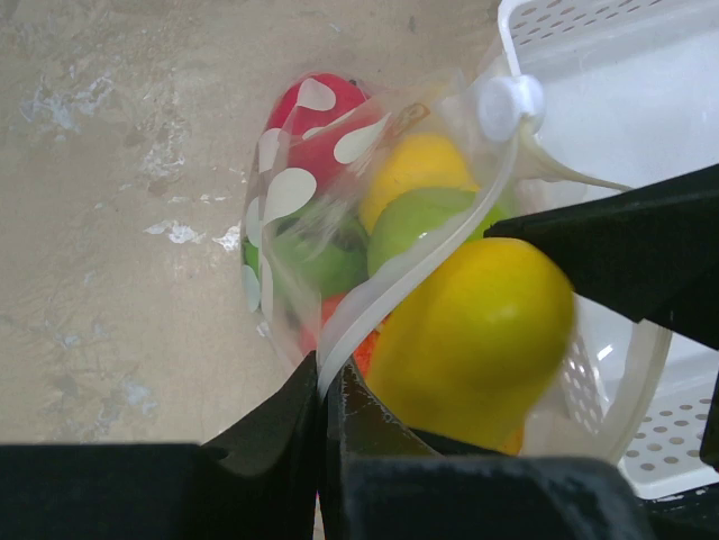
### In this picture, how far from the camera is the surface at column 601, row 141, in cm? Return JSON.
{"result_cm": 34.0}

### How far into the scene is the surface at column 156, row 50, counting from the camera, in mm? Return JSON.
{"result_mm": 332}

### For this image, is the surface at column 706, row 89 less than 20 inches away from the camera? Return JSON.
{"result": true}

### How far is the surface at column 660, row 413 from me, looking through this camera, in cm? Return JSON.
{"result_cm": 34.0}

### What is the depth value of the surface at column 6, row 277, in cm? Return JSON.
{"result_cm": 34.2}

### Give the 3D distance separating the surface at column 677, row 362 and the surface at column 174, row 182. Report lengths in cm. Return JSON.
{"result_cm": 38.9}

